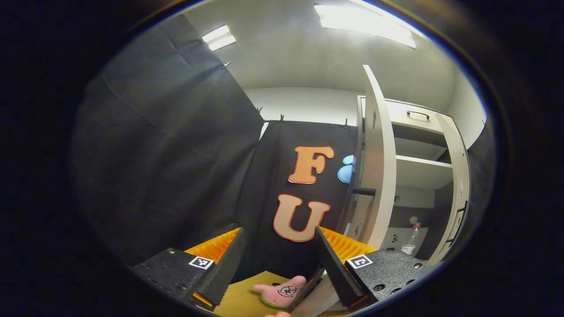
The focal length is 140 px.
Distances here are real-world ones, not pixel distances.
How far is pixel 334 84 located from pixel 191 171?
6.152ft

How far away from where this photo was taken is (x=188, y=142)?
1.749ft

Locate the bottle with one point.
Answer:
(410, 240)

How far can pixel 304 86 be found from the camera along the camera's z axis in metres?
1.695

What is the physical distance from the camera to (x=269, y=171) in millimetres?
957

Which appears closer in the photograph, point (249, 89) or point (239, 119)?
point (239, 119)

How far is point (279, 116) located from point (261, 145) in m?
0.400

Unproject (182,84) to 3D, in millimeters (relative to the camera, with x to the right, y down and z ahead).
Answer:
(-435, -380, 413)

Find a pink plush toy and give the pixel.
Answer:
[282, 291]

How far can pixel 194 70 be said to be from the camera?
437 millimetres

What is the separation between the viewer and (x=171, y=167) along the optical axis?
0.462 m

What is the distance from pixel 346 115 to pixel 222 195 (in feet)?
4.437

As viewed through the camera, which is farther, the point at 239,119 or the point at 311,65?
the point at 311,65

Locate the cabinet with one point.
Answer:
(423, 174)

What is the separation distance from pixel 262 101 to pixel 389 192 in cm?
189.3

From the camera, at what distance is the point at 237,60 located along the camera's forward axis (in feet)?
4.667

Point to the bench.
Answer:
[242,299]

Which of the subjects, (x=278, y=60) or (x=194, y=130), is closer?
(x=194, y=130)

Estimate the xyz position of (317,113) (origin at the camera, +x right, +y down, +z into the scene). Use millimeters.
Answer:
(376, -569, 1373)

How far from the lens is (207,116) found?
61.7 centimetres

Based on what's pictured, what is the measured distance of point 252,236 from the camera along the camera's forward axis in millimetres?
804
